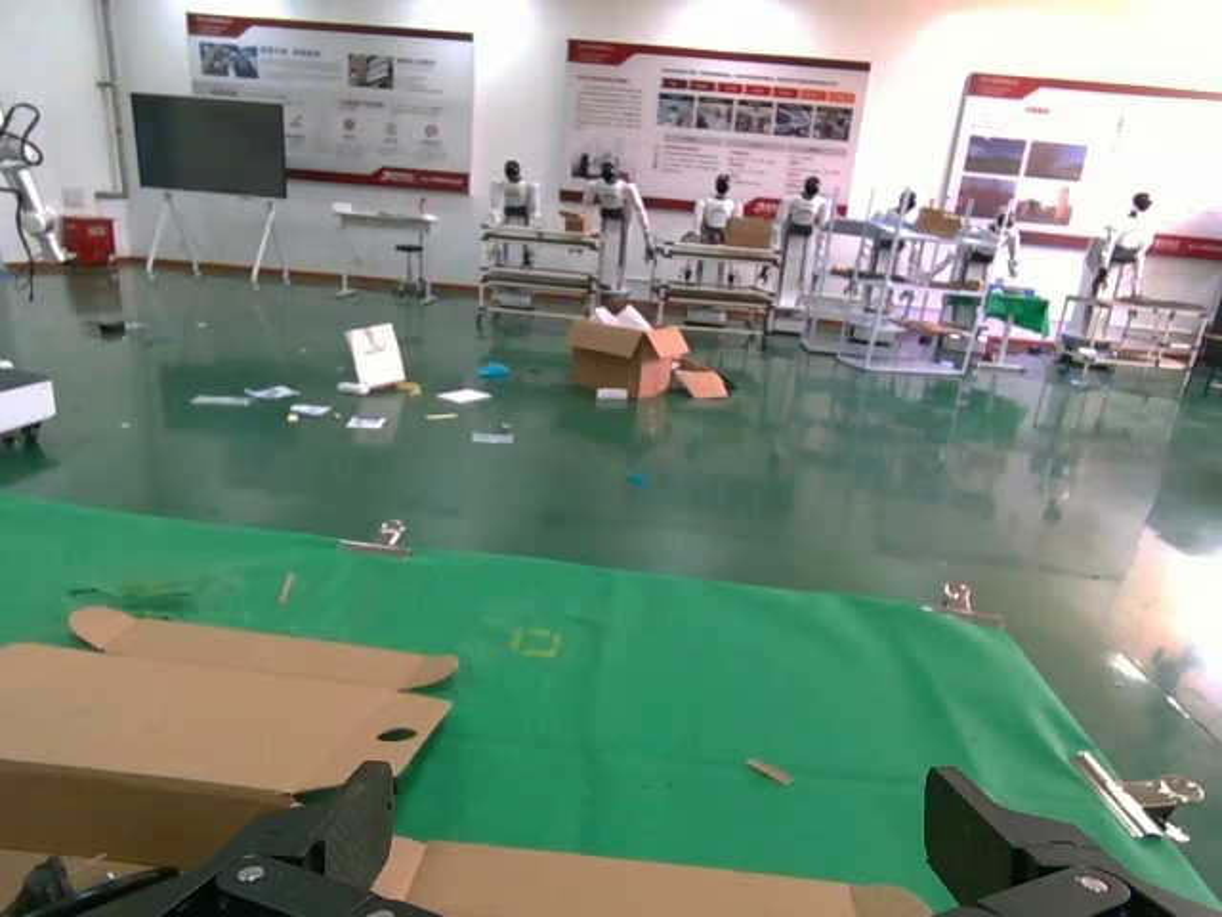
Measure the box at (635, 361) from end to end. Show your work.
True size: about 58.2 cm
Opposite edges: (572, 356), (671, 364)
Size in the image = sqrt((671 - 572)^2 + (364 - 356)^2) = 99 px
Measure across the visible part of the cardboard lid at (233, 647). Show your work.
True size: about 30.2 cm
Opposite edges: (68, 625), (447, 677)
Size in the image = sqrt((447 - 68)^2 + (677 - 625)^2) = 383 px
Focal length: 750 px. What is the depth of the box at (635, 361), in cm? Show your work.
Depth = focal length * true size / size in the image = 750 * 58.2 / 99 = 440.9 cm
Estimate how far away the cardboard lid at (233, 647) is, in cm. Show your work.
Depth = focal length * true size / size in the image = 750 * 30.2 / 383 = 59.1 cm
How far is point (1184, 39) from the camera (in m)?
4.943
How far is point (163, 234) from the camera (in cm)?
602.0
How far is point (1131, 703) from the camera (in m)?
1.984
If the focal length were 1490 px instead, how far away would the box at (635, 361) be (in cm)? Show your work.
Depth = focal length * true size / size in the image = 1490 * 58.2 / 99 = 875.9 cm
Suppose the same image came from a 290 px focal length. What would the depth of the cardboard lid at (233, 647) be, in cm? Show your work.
Depth = focal length * true size / size in the image = 290 * 30.2 / 383 = 22.9 cm
